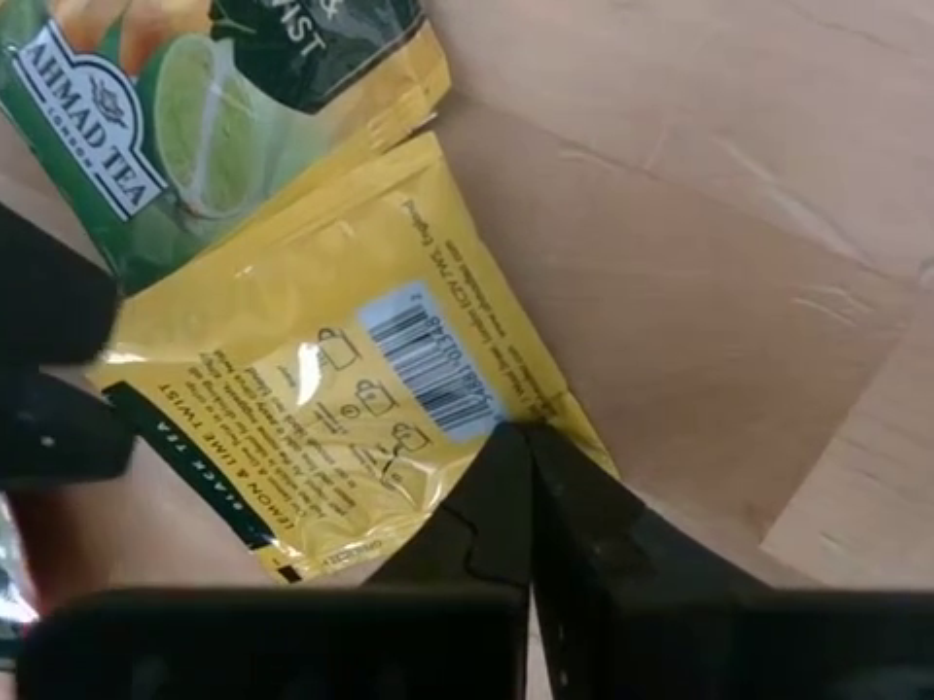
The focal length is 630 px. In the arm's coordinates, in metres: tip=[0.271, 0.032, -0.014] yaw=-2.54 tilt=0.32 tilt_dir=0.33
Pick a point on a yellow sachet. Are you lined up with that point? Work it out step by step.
Yellow sachet: pixel (322, 362)
Spot straight below the gripper: (533, 454)
Offset right in the picture ~ -0.035 m
Offset up in the picture ~ 0.016 m
Picture right, in the arm's axes = (cos(yaw), sin(yaw)) = (cos(-2.54), sin(-2.54)) = (-0.824, -0.566)
Picture up, in the arm's axes = (-sin(yaw), cos(yaw)) = (0.566, -0.824)
Move = offset right * picture right + offset up * picture up = -0.035 * (-0.824, -0.566) + 0.016 * (0.566, -0.824) = (0.038, 0.007) m
Target = tip + move = (0.271, 0.032) + (0.038, 0.007) = (0.309, 0.039) m
Length of the move = sqrt(0.038**2 + 0.007**2) = 0.039 m
Lined up (within 0.02 m)? 0.039 >= 0.02, so no
